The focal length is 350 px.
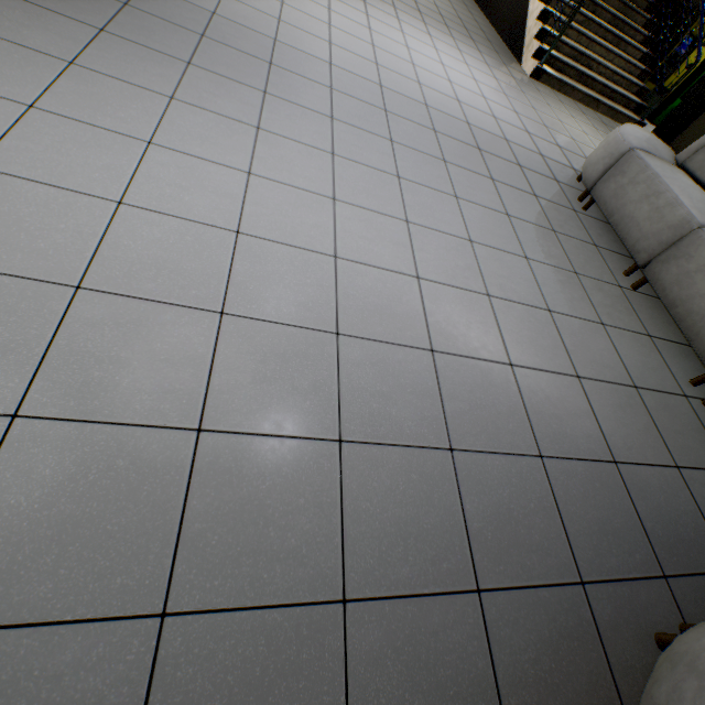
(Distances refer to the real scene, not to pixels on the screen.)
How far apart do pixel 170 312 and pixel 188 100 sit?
5.23ft

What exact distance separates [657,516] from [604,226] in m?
2.94

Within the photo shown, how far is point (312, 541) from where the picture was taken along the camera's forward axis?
44.6 inches

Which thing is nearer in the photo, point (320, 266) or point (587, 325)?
point (320, 266)

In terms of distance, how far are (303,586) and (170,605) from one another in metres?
0.36

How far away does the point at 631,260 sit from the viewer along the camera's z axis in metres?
3.33

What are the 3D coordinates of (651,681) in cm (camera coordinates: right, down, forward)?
(94, 104, 111)

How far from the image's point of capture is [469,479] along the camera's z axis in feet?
4.79

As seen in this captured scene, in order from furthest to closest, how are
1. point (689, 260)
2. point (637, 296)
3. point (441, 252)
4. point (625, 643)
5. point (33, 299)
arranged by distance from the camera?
point (637, 296) > point (689, 260) > point (441, 252) > point (625, 643) > point (33, 299)

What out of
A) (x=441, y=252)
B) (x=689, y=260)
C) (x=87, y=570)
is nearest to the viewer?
(x=87, y=570)

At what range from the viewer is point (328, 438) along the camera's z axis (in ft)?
4.38

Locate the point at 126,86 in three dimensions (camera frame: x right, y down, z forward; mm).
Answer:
(-1281, -1506, 1995)

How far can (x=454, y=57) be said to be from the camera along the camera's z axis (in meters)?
4.86

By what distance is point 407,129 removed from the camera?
306 centimetres

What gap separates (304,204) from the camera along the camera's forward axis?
202cm

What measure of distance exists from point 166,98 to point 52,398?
6.28 feet

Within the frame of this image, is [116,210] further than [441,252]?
No

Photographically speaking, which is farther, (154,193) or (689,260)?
(689,260)

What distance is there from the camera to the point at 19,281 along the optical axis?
123cm

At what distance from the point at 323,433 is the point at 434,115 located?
11.5ft

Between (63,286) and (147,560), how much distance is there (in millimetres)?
989

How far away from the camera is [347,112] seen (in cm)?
281

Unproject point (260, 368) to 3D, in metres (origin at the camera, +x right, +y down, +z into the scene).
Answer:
(-0.36, 0.06, 1.38)
